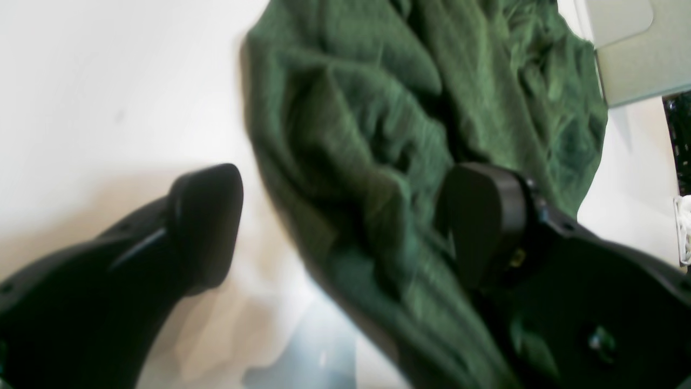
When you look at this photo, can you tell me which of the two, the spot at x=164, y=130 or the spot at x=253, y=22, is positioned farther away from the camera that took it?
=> the spot at x=253, y=22
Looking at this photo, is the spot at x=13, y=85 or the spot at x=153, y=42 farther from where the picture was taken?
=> the spot at x=153, y=42
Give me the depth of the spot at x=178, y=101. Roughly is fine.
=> 112 mm
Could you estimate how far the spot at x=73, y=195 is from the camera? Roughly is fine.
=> 93 mm
